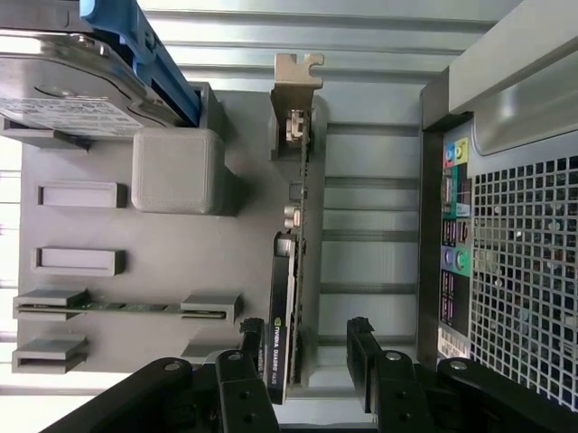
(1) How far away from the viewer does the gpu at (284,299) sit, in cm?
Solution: 18.2 centimeters.
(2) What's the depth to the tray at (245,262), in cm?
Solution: 25.8 centimeters.
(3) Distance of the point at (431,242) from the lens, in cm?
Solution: 24.8 centimeters.
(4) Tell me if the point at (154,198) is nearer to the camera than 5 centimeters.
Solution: No.
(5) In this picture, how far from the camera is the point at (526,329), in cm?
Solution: 16.4 centimeters.
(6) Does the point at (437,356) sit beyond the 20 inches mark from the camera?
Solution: No.
